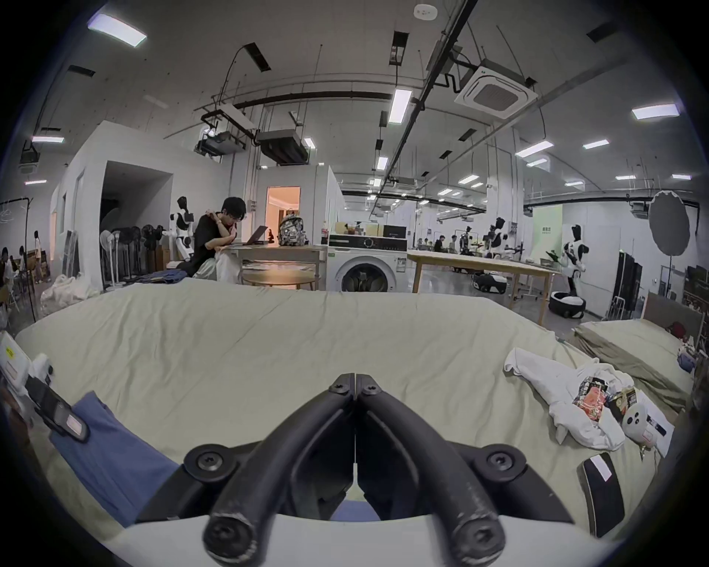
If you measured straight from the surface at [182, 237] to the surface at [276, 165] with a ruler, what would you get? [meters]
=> Going straight from the surface at [182, 237] to the surface at [276, 165] covers 4.27 m.
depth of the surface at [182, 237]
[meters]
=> The distance between the lens and the surface at [182, 237] is 2.93 m.
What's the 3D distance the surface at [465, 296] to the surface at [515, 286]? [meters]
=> The straight-line distance between the surface at [465, 296] and the surface at [515, 286] is 1.91 m.
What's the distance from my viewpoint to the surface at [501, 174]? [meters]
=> The surface at [501, 174] has a depth from the camera of 4.95 m.
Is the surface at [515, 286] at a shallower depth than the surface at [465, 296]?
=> No
